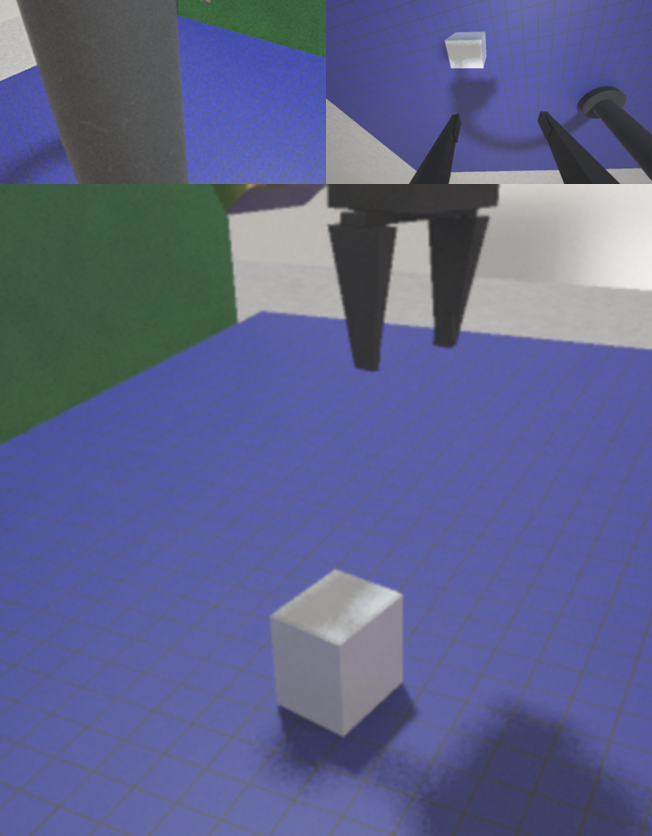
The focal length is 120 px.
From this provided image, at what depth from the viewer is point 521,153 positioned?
482mm

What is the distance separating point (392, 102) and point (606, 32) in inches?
21.05

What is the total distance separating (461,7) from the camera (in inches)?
8.54

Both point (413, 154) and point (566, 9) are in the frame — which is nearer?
point (566, 9)

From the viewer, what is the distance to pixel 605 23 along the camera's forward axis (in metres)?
0.216

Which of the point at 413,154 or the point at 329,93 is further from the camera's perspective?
the point at 413,154

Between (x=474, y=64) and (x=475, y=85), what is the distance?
0.106 meters

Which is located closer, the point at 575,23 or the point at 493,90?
the point at 575,23

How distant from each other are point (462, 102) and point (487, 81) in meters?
0.100

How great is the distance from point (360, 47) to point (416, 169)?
62.6 cm

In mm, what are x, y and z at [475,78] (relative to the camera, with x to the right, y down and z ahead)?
(-32, -32, 299)

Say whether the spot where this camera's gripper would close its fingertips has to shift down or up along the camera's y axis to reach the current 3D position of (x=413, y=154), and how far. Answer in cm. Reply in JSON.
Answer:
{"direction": "down", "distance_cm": 25.5}

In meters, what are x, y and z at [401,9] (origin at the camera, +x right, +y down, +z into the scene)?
(-0.160, -0.148, 0.226)

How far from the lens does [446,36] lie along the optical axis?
0.814ft

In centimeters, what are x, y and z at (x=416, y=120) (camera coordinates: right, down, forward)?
(-23.8, 9.5, 41.1)

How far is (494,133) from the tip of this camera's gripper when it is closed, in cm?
33.9

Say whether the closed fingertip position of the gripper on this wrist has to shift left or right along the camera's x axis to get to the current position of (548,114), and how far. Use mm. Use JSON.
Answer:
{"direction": "right", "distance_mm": 37}

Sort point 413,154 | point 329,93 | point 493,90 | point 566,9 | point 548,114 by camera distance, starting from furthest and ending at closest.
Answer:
1. point 413,154
2. point 329,93
3. point 493,90
4. point 566,9
5. point 548,114

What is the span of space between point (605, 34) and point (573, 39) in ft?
0.179

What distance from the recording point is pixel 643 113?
0.325m

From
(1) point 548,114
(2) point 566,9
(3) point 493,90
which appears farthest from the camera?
(3) point 493,90

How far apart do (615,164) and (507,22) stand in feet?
2.167

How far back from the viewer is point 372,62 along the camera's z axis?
29.4cm

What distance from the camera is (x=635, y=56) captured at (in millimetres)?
244

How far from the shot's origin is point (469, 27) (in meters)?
0.235

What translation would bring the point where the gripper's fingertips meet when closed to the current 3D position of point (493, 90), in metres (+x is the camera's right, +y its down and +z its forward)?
(0.003, -0.025, 0.212)

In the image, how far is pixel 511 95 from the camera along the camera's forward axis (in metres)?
0.321
